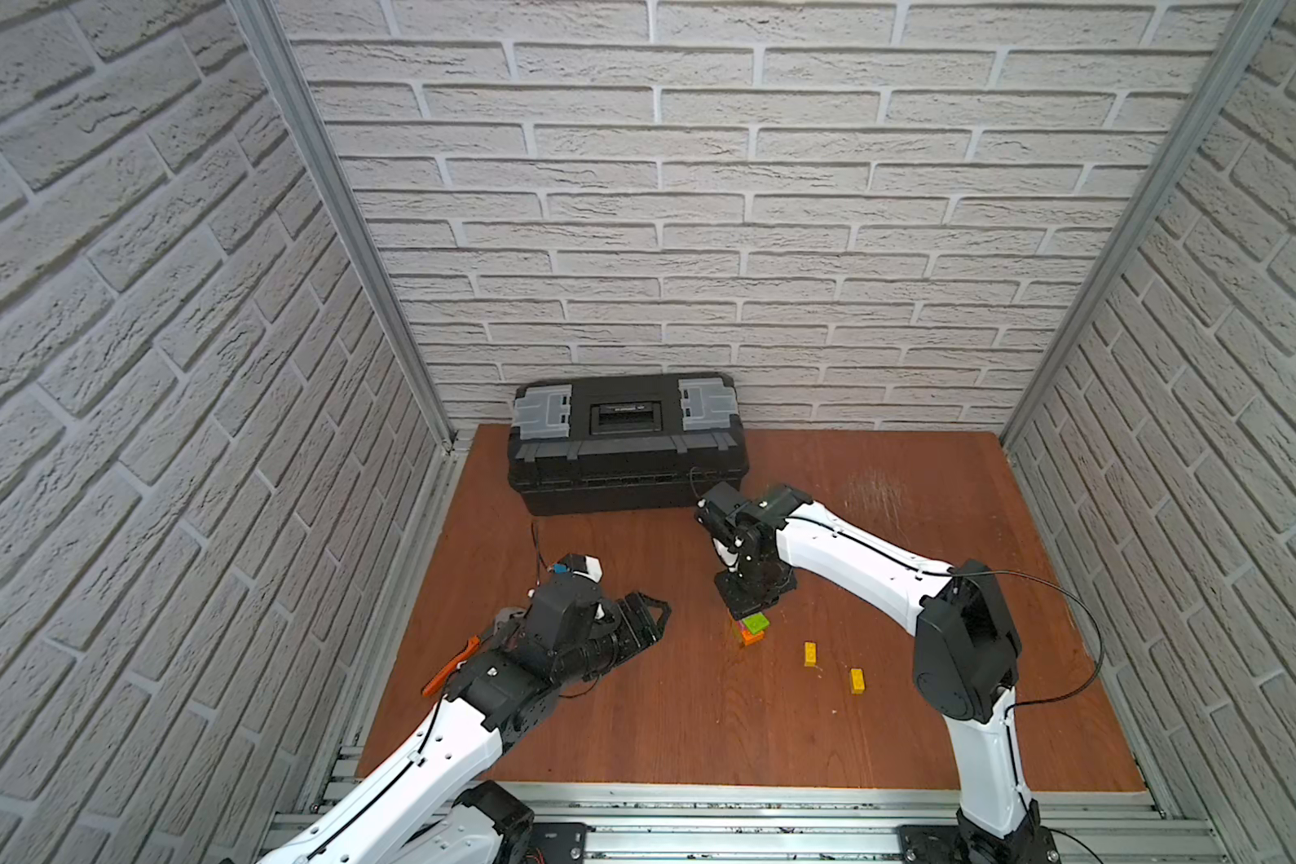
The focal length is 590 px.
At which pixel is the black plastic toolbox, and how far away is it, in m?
(672, 441), 0.986 m
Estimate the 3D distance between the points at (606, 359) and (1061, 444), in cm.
86.7
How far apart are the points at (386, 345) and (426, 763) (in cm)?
81.1
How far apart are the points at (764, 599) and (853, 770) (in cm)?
27.7
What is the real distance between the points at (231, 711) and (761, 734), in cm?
67.1
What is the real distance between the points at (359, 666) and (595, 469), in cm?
50.2
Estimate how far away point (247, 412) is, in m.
0.712
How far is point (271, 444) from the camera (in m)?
0.754
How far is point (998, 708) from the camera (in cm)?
56.4
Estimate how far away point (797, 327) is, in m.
1.068
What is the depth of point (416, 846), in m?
0.574
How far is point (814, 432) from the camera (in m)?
1.237
